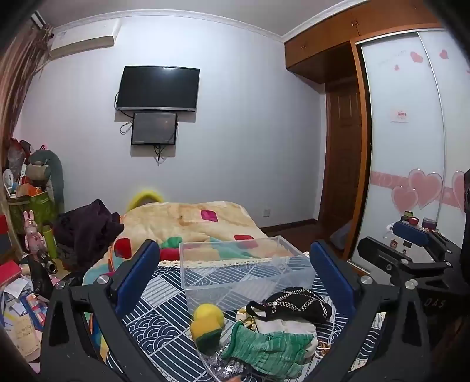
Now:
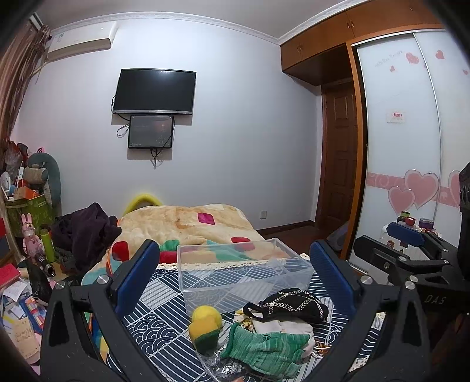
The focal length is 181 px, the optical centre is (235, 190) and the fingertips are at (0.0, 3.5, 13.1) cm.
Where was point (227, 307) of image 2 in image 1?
[229, 305]
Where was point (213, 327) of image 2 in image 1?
[215, 326]
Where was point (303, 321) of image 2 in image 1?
[306, 321]
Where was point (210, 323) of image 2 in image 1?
[212, 322]
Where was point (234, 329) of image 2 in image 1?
[237, 328]
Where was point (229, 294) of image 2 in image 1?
[232, 292]
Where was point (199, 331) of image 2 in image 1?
[201, 330]
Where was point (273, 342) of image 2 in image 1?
[276, 342]
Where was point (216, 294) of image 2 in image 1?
[218, 292]
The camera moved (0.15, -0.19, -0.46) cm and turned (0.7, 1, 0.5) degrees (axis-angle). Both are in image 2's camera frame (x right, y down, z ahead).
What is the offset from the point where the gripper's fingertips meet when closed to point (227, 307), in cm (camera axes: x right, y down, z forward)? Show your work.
Match in image 1: (229, 305)
Lens distortion: too large to triangulate
Estimated depth ≈ 26.8 cm
Right of the camera ≈ -1.4 cm
Down from the camera ≈ 20.5 cm
Offset = (right, down, depth) - fingertips = (-1.4, 20.5, 26.8) - (0.0, 3.5, 13.1) = (-1.4, 17.0, 13.7) cm
Is that point where the fingertips would close? no
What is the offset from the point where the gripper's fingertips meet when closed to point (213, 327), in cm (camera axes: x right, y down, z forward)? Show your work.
Match in image 1: (215, 326)
Lens distortion: too large to triangulate
Estimated depth ≈ 17.8 cm
Right of the camera ≈ -2.8 cm
Down from the camera ≈ 17.3 cm
Offset = (right, down, depth) - fingertips = (-2.8, 17.3, 17.8) - (0.0, 3.5, 13.1) = (-2.8, 13.8, 4.7) cm
Is that point where the fingertips would close? no
